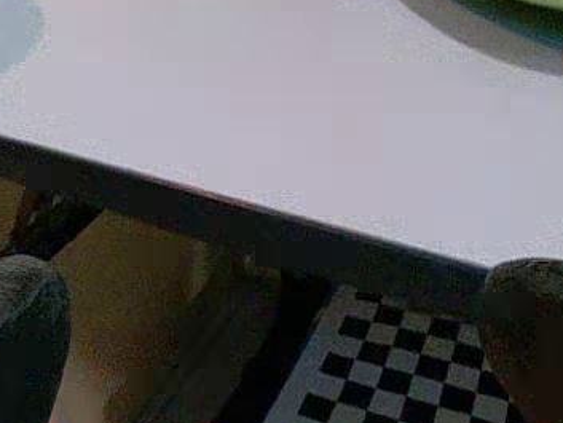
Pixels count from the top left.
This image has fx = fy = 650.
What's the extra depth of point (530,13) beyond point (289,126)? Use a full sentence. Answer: The camera's distance to point (530,13) is greater than its distance to point (289,126) by 5.3 cm.
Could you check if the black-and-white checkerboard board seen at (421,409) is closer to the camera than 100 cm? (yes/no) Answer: Yes.
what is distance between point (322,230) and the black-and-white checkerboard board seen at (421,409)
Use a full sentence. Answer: The segment joining point (322,230) and the black-and-white checkerboard board seen at (421,409) has a length of 51.5 cm.
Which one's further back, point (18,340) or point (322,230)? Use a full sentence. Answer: Of point (18,340) and point (322,230), the camera is farther from point (322,230).
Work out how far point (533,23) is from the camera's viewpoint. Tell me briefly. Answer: The z-distance from the camera to point (533,23) is 22.9 cm.
